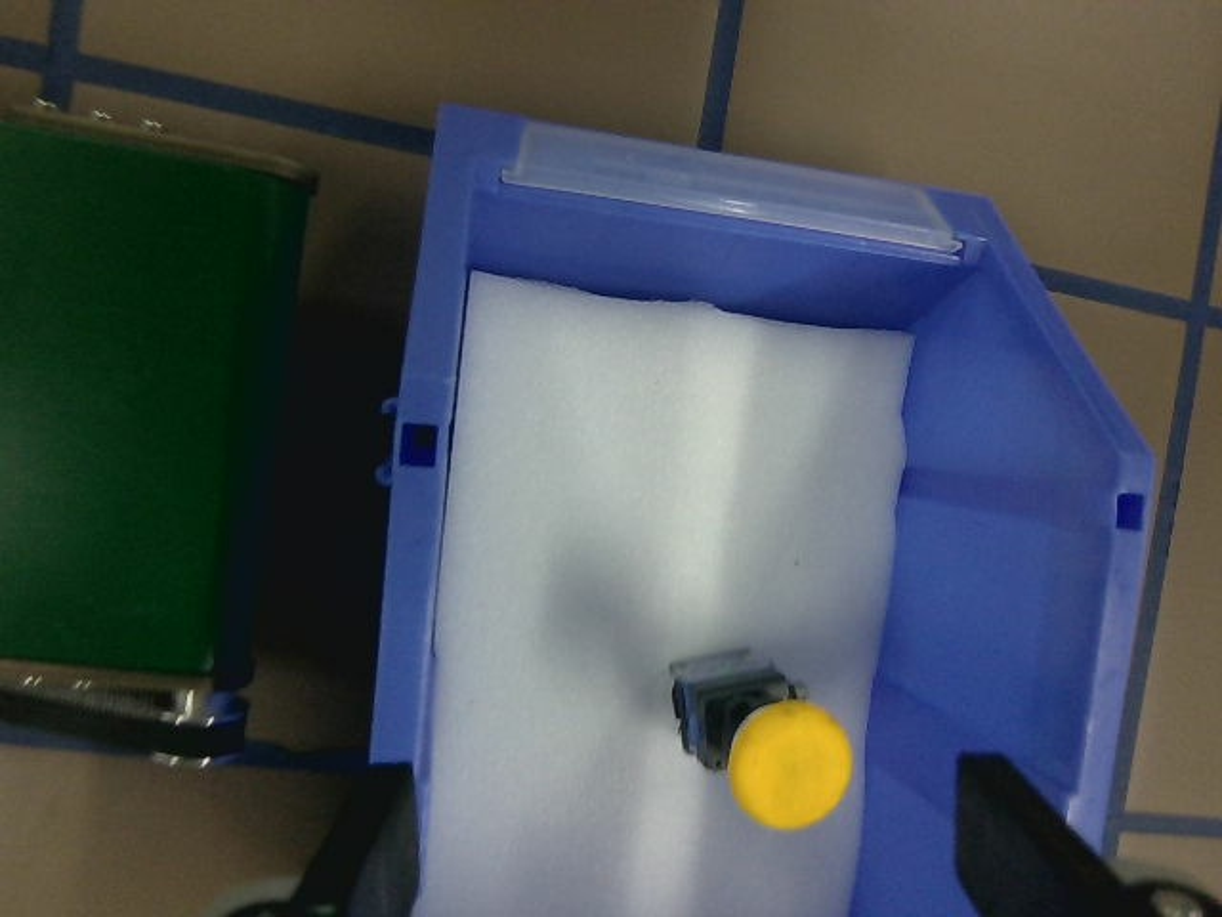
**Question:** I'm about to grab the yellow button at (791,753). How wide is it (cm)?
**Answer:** I'd put it at 3.7cm.

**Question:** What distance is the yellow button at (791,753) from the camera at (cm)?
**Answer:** The camera is 26.4cm from the yellow button at (791,753).

